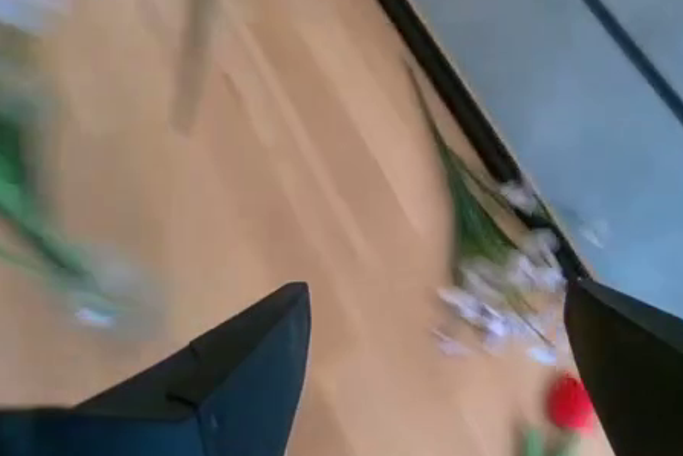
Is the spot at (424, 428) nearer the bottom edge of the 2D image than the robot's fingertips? yes
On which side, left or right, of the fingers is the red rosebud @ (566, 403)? right
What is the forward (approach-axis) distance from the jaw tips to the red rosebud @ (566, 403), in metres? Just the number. 0.252
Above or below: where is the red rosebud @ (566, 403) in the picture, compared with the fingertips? below
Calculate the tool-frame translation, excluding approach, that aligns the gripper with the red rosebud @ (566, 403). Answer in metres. right: 0.148, down: 0.244
